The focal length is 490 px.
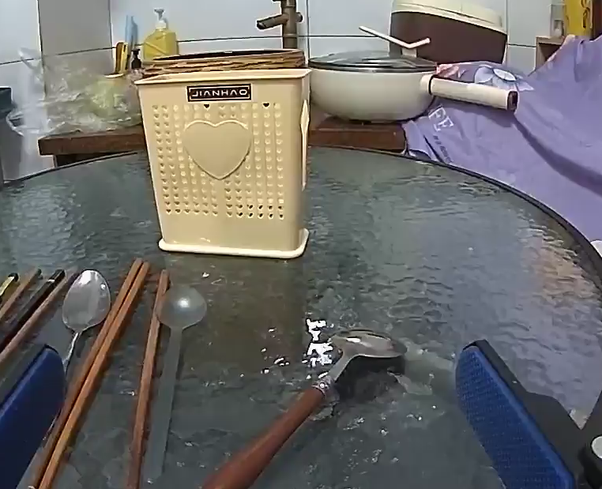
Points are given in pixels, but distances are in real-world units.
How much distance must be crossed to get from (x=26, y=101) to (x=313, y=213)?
0.85 m

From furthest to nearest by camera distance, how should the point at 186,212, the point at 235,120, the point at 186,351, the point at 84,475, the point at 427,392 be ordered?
1. the point at 186,212
2. the point at 235,120
3. the point at 186,351
4. the point at 427,392
5. the point at 84,475

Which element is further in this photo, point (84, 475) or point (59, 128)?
point (59, 128)

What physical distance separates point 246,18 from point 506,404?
4.493 feet

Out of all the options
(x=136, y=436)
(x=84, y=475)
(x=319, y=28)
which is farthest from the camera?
(x=319, y=28)

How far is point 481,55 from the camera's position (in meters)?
1.06

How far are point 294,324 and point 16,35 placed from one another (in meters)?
1.03

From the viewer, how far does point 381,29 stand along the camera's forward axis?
4.164 ft

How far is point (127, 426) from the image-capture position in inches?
9.34

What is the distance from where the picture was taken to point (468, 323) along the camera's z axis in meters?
0.33

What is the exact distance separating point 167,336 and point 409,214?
1.010ft

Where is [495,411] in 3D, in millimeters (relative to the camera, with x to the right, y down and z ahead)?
(42, 36, 93)

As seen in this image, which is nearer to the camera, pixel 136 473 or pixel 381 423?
pixel 136 473

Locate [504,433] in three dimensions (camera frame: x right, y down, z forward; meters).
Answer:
(0.042, 0.039, 0.088)

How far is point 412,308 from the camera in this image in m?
0.35

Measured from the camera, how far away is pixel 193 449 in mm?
227

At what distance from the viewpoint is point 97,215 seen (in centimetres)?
52.4

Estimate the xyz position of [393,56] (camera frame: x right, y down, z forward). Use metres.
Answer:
(0.198, -0.388, 0.953)

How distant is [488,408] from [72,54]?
1275 mm

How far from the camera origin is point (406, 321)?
1.098 feet

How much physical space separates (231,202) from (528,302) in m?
0.26

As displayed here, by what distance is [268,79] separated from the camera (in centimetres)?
35.8

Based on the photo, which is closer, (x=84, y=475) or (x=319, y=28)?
(x=84, y=475)
